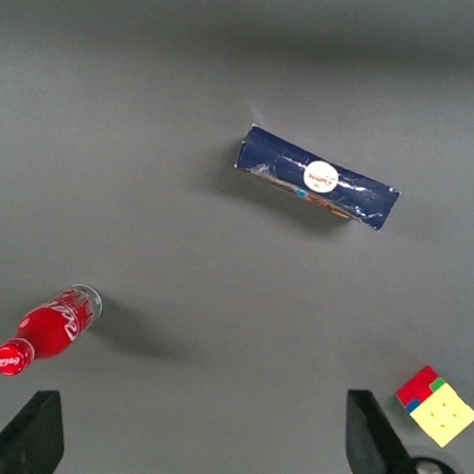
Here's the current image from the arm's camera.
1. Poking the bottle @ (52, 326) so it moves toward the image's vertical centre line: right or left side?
left
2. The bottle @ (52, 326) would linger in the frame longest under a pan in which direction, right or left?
left
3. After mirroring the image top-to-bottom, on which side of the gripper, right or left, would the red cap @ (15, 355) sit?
left
